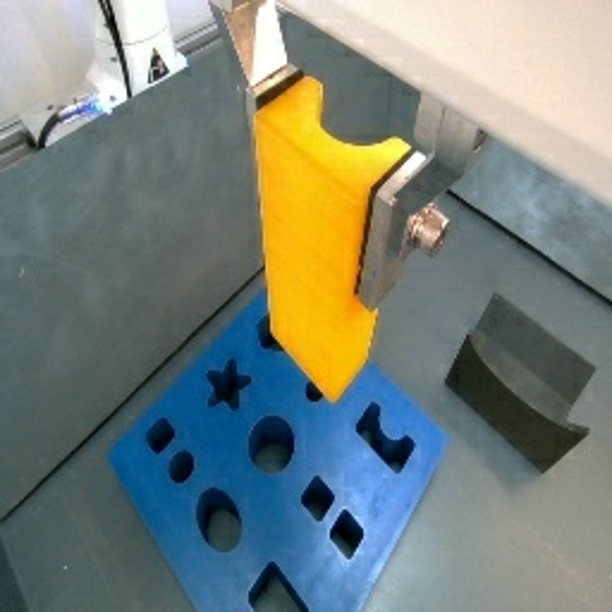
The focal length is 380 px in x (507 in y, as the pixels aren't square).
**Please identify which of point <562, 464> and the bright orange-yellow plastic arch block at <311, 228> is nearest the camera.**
The bright orange-yellow plastic arch block at <311, 228>

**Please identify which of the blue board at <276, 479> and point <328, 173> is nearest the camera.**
Point <328, 173>

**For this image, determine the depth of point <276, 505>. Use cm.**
32.0 cm

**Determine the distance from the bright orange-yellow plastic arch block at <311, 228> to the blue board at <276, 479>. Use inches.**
9.5 in

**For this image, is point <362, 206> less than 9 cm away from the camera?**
No

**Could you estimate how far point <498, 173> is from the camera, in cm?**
52.6 cm

